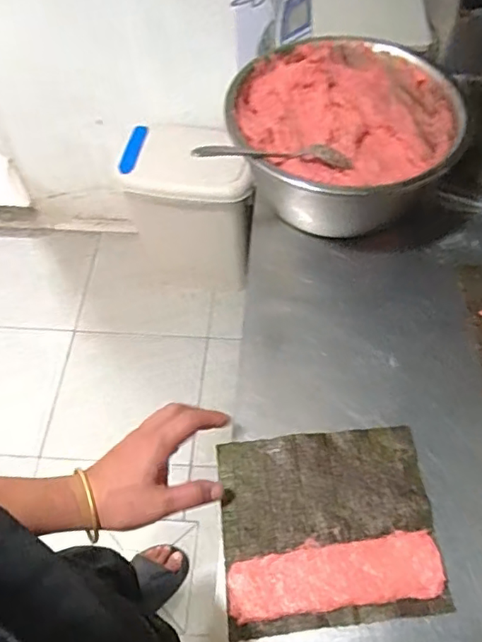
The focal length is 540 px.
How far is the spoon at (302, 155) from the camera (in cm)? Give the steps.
Edge pixels: (192, 149), (352, 163)
Real size across the line of sight ~ 18.1 cm
Apparent size = sqrt((352 - 192)**2 + (163 - 149)**2) = 161 px
Depth = focal length * real size / apparent size = 540 * 18.1 / 161 = 60.7 cm
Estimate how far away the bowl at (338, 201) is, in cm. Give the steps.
Edge pixels: (226, 128), (469, 128)
Real size across the line of sight ~ 31.8 cm
Apparent size = 469 - 226 = 243 px
Depth = focal length * real size / apparent size = 540 * 31.8 / 243 = 70.7 cm
